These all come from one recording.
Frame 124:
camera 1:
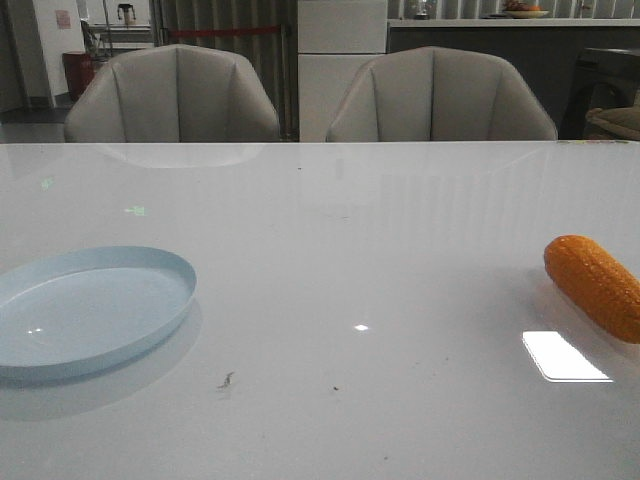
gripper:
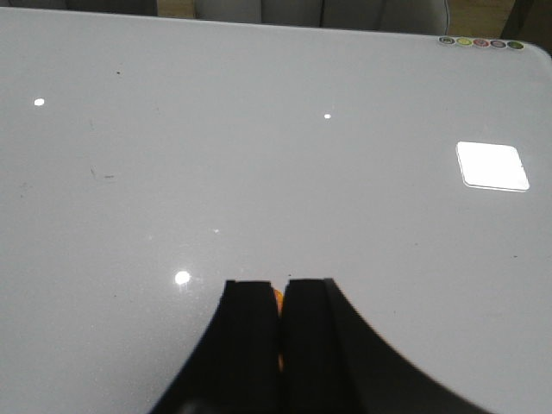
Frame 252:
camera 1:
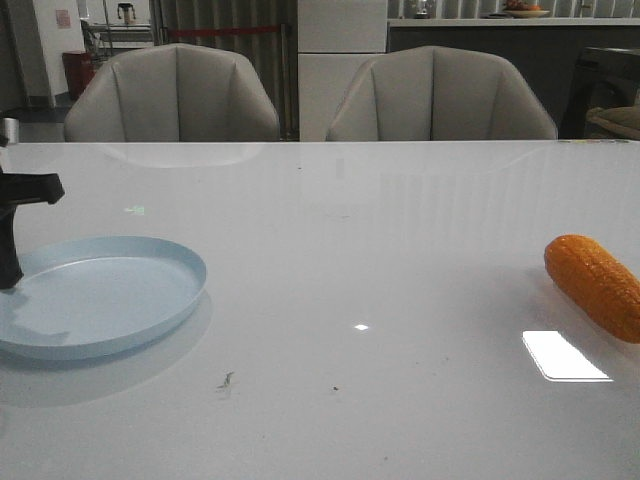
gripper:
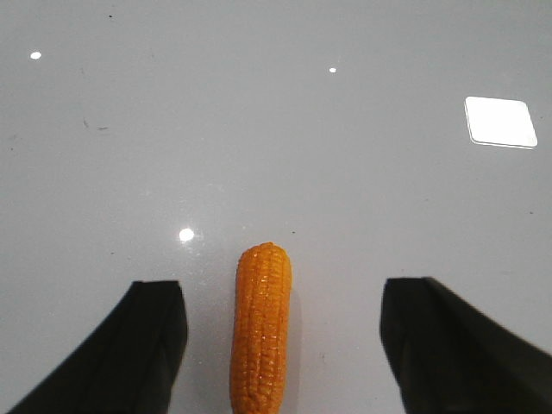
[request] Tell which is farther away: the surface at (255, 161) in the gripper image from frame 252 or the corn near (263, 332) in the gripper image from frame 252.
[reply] The surface at (255, 161) in the gripper image from frame 252.
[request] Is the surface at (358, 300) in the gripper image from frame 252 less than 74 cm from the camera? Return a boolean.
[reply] True
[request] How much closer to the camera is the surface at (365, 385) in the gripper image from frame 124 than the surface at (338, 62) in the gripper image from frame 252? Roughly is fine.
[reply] 47 cm.
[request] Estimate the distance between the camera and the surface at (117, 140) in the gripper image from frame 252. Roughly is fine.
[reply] ~46 cm.
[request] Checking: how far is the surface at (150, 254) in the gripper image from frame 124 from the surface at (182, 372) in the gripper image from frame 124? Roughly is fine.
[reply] ~36 cm.
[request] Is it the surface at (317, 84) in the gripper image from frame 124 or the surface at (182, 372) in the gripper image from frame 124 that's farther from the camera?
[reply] The surface at (317, 84) in the gripper image from frame 124.
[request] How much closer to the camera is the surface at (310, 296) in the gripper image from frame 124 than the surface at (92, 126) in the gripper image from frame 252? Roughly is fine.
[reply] 36 cm.
